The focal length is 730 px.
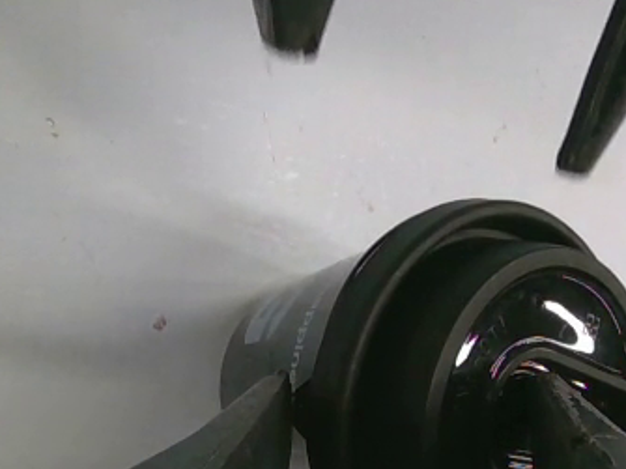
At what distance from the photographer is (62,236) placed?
0.677ft

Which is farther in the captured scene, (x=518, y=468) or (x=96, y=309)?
(x=96, y=309)

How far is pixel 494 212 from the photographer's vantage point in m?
0.148

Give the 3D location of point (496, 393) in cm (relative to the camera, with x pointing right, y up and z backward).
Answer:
(3.4, -2.9, -13.0)

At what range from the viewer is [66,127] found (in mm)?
210

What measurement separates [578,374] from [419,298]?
0.039 metres

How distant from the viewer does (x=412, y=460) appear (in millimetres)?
120

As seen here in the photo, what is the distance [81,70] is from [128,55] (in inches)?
0.55

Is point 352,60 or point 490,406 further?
point 352,60

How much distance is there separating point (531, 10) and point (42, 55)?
0.607 feet

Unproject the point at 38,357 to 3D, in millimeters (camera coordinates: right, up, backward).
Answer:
(-71, -33, -200)

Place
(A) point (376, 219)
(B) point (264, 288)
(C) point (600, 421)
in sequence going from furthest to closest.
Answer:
(A) point (376, 219), (B) point (264, 288), (C) point (600, 421)

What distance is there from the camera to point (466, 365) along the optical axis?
12.9 centimetres

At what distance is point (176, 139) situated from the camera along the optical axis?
0.731 ft

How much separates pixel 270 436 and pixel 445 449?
31mm

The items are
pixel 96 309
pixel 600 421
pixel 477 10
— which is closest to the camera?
pixel 600 421

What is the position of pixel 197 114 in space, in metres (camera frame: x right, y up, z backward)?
(-0.033, 0.035, -0.227)

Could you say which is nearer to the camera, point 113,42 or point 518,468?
point 518,468

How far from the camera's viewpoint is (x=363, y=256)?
0.144 meters

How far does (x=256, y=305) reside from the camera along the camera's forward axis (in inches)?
8.96

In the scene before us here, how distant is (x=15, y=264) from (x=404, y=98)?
136 mm

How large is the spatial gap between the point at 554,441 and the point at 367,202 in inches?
5.61

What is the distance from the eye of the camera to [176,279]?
218 millimetres
